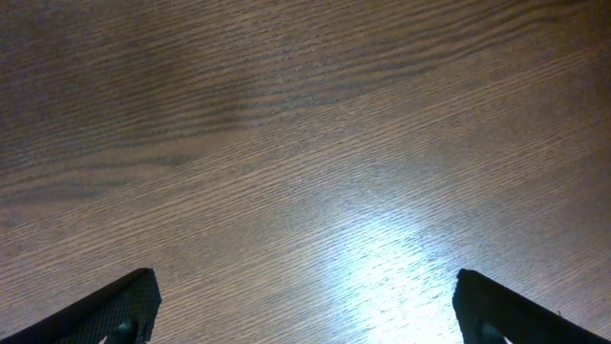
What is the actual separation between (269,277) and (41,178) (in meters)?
0.139

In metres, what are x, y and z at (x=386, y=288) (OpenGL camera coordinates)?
(0.057, -0.080, -0.210)

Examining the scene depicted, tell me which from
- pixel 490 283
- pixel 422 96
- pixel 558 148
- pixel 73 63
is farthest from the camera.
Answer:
pixel 558 148

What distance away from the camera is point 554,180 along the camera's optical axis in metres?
0.229

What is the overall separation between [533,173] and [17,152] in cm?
32.6

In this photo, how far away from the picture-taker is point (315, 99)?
190 millimetres

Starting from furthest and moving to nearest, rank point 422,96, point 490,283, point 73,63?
1. point 422,96
2. point 73,63
3. point 490,283

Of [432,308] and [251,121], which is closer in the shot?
[251,121]

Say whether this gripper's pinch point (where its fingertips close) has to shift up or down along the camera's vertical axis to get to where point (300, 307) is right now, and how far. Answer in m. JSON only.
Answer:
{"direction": "down", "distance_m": 0.053}

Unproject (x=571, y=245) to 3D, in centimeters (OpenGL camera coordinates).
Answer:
(20.8, -5.8, -23.8)

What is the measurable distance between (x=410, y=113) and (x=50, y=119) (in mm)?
209

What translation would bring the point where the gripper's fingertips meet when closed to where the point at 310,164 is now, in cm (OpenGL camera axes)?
(0.5, 3.9, -9.8)

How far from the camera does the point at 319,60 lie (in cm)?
18.8

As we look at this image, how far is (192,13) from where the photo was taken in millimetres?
172

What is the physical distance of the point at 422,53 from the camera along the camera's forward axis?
0.200 m

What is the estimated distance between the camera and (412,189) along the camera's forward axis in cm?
20.8

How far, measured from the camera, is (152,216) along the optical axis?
178 mm

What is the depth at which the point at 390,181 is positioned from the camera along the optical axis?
0.669 feet

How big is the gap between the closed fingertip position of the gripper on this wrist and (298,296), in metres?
0.114

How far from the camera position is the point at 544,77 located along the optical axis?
0.220m

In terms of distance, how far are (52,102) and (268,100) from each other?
0.377 feet

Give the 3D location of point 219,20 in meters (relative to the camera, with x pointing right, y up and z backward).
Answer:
(-0.048, 0.085, -0.175)

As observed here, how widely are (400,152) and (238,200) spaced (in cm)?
10.9

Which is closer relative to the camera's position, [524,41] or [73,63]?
[73,63]

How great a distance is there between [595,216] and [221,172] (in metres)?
0.284

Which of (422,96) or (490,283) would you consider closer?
(490,283)

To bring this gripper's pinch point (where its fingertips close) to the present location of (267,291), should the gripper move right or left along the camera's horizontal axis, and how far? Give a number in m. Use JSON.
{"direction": "left", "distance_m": 0.022}
